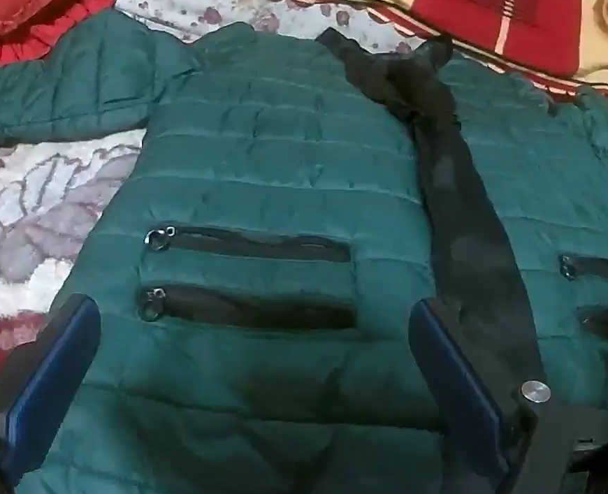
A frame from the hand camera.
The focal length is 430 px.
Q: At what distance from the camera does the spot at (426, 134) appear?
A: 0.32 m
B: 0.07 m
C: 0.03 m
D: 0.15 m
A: A
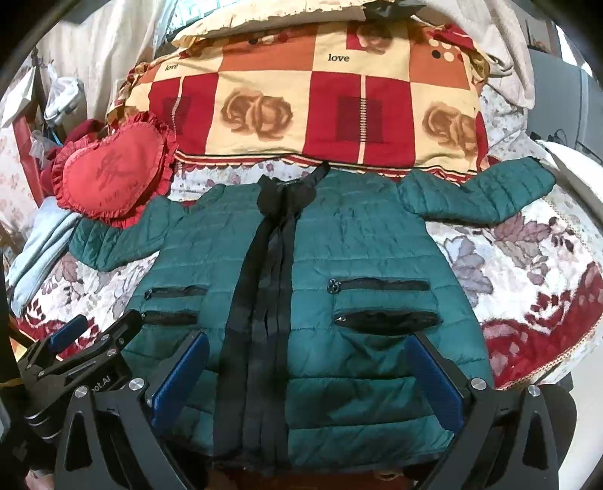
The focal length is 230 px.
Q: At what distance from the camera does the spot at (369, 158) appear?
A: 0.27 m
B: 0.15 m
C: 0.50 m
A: C
